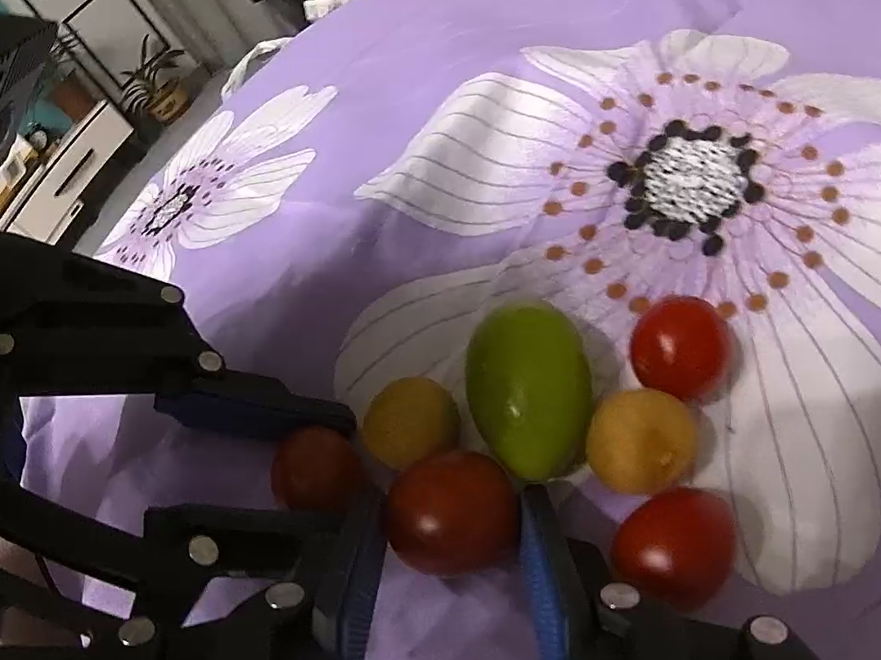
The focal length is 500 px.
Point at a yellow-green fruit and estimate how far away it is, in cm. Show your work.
Pixel: (411, 421)
Edges: (362, 441), (454, 402)
Apparent span = sqrt((454 - 362)**2 + (441 - 402)**2) = 100 px
True span ~ 2.7 cm
Distance = focal length * true span / apparent span = 500 * 2.7 / 100 = 13.5 cm
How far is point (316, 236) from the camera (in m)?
0.173
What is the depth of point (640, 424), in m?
0.105
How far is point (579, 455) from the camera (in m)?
0.119
